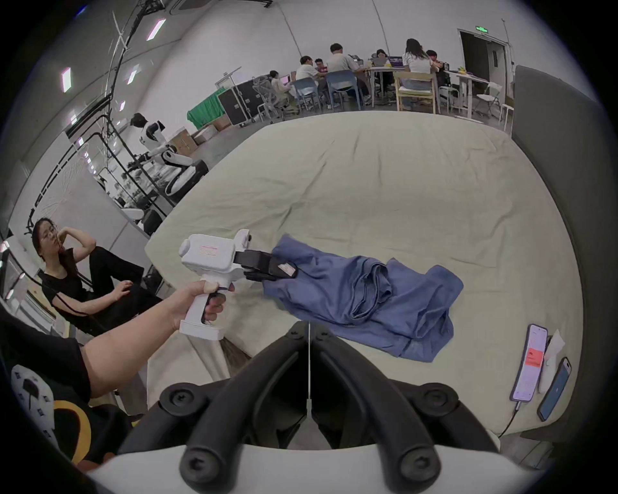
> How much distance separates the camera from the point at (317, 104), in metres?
The camera is 3.229 metres from the point at (317, 104).
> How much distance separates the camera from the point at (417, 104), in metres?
The camera is 2.339 metres from the point at (417, 104).
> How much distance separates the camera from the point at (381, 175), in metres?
The camera is 0.551 metres from the point at (381, 175).
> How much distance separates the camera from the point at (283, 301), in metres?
The camera is 0.371 metres from the point at (283, 301).
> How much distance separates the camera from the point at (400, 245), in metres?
The camera is 0.391 metres from the point at (400, 245).
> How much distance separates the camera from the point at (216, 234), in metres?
The camera is 0.628 metres from the point at (216, 234).
